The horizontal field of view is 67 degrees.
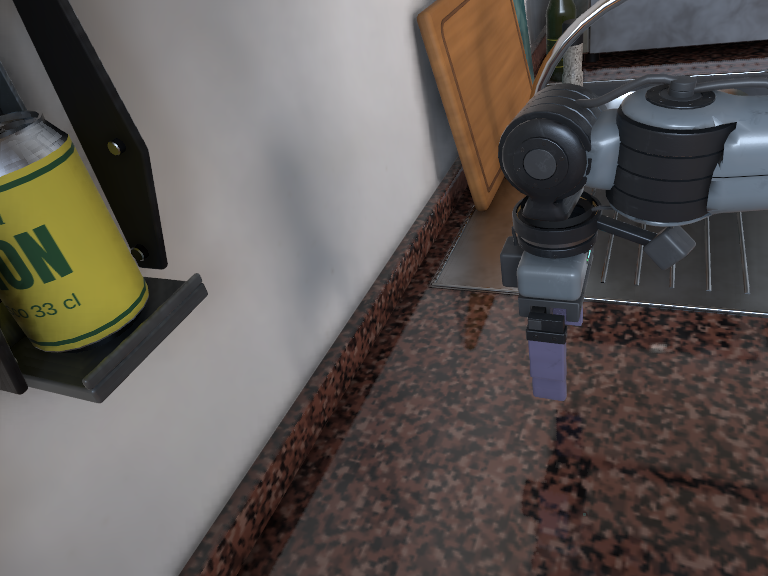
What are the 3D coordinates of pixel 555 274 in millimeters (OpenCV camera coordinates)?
(133, -10, 453)

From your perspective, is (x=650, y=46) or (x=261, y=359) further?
(x=650, y=46)

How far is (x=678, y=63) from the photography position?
52.56 inches

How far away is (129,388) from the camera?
0.416 metres

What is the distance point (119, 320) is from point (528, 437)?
0.413 meters

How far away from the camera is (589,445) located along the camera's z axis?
558mm

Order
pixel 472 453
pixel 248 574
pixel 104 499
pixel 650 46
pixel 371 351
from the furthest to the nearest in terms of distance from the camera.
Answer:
1. pixel 650 46
2. pixel 371 351
3. pixel 472 453
4. pixel 248 574
5. pixel 104 499

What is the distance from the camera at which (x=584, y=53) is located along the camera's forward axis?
4.584 ft

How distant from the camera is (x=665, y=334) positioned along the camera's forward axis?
25.87 inches

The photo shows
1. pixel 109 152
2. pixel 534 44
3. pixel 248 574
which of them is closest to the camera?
pixel 109 152

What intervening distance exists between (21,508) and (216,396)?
0.173m

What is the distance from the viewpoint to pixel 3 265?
273mm

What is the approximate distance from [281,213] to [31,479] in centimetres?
30.6

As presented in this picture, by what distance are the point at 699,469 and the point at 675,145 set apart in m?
0.310

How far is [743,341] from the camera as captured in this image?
0.627 m

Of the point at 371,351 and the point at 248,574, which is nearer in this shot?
the point at 248,574

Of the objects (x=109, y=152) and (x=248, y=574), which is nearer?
(x=109, y=152)

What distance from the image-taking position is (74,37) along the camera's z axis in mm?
282

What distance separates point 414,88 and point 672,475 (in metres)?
0.594

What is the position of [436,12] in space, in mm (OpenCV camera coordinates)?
(73, -385, 813)

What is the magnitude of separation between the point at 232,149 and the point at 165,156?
3.00 inches

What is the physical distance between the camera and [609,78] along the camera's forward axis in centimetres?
134.1

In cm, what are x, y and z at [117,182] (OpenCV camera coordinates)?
(-15.3, -6.1, 33.5)
